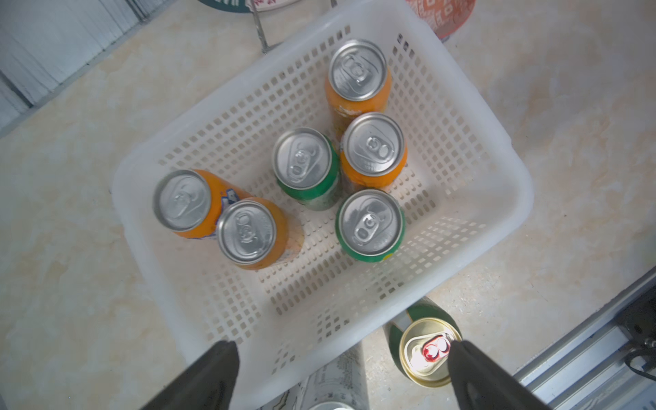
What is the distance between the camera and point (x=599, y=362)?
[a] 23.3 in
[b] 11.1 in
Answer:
[b]
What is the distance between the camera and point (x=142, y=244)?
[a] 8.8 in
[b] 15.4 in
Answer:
[a]
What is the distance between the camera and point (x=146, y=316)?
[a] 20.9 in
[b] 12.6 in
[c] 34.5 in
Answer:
[b]
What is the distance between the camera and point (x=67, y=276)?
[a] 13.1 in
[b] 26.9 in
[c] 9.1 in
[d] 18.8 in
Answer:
[a]
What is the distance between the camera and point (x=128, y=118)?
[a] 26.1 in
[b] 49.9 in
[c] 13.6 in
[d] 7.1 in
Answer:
[c]
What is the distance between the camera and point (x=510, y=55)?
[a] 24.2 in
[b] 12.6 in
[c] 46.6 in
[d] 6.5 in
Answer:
[b]
